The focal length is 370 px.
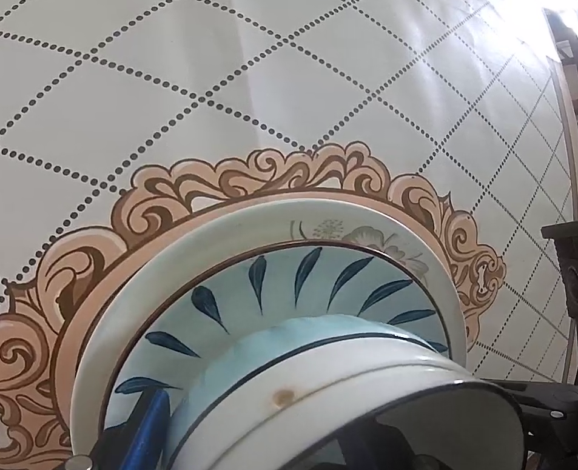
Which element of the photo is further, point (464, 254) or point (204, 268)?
point (464, 254)

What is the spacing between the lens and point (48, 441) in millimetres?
140

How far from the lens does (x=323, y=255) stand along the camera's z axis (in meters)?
0.153

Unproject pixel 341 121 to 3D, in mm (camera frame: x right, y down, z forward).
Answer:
(31, -67, 210)

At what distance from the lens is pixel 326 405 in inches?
3.12

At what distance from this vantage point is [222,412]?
0.091 meters

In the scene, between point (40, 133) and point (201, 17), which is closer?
point (40, 133)

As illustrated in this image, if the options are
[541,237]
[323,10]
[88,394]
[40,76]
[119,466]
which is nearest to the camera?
[119,466]

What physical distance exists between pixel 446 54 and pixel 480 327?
0.223 meters

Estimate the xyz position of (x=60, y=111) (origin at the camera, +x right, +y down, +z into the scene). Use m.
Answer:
(-0.104, -0.063, 0.145)

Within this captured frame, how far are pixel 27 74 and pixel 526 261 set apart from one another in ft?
1.334

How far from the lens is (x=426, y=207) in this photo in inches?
9.48

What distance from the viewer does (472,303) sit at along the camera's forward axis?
0.885 ft

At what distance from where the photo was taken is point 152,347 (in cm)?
13.1

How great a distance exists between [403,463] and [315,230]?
92mm

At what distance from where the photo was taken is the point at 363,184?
0.714 feet

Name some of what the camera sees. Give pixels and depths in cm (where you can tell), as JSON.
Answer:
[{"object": "blue-leaf plate", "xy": [264, 282], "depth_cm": 15.6}, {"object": "white rim band", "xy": [307, 404]}, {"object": "larger white flowered plate", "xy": [150, 282], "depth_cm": 12.3}, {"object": "round table", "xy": [64, 95], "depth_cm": 14.6}]

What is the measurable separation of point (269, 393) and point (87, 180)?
0.127m
